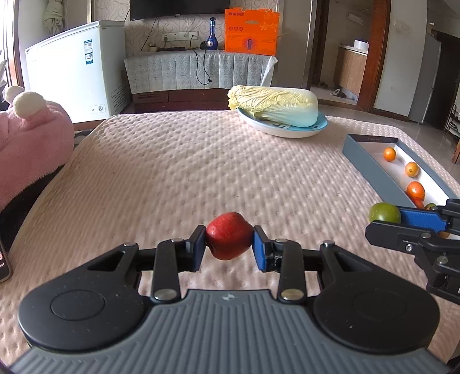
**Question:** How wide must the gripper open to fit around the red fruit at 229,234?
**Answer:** 3.1 cm

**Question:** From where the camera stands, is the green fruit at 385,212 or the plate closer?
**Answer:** The green fruit is in front.

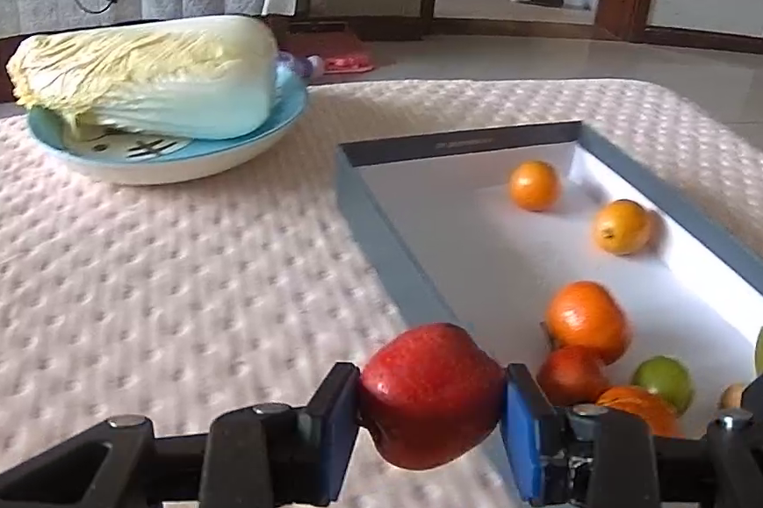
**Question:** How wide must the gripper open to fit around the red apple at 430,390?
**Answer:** 3.1 cm

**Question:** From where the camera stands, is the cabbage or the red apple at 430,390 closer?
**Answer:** The red apple is in front.

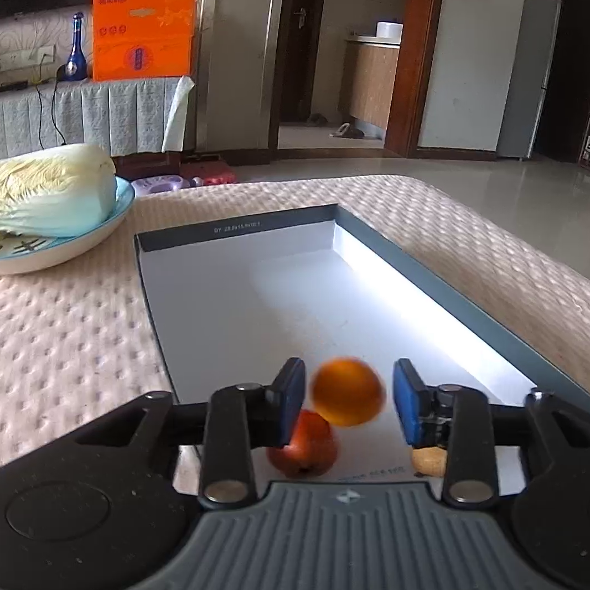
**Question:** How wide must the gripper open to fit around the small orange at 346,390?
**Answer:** 2.7 cm

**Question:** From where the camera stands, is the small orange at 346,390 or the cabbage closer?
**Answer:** The small orange is in front.

